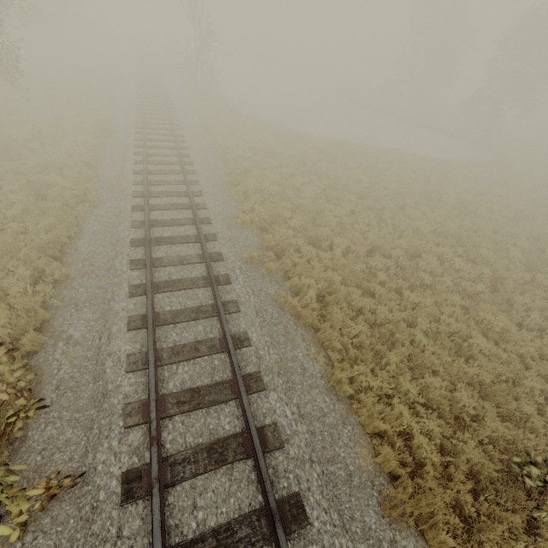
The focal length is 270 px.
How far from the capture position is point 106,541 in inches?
141

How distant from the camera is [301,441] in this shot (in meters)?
4.86

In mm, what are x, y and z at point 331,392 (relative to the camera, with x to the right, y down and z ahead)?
(1221, 2506, 5789)

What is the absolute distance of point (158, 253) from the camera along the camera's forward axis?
7871 millimetres

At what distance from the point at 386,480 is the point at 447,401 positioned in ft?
8.21

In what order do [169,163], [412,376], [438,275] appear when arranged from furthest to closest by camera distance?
[169,163]
[438,275]
[412,376]

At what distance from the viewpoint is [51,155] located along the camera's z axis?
466 inches

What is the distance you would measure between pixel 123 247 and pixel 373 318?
24.4ft

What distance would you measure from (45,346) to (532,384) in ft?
36.4

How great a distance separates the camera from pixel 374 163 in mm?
17812

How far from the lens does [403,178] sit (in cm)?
1702

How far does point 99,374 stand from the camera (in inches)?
206

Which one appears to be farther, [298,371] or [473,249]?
[473,249]

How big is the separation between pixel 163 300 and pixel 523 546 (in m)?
8.24

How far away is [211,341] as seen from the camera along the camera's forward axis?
596cm

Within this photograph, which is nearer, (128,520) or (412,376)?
(128,520)

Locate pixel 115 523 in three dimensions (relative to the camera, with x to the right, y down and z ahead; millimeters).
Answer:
(-2159, 3393, 3725)

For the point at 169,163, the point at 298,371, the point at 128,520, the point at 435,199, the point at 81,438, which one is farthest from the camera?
the point at 435,199

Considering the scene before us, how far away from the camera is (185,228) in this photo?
8.98 meters

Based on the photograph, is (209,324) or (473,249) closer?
(209,324)

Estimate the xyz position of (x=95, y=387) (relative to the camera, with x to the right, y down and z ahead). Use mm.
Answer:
(-3314, 2106, 5086)
